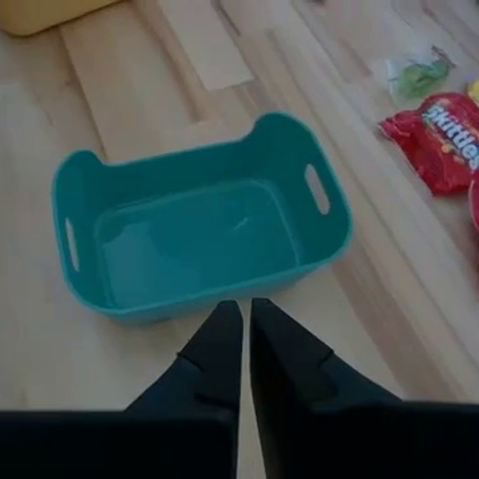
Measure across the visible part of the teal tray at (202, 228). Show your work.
Real span: about 15.6 cm
Edges: (57, 247), (342, 190)
Span in pixels = sqrt((342 - 57)^2 + (247 - 190)^2) = 291 px
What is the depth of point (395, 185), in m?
0.31
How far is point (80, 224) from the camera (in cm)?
26.4
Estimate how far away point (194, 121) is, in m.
0.33
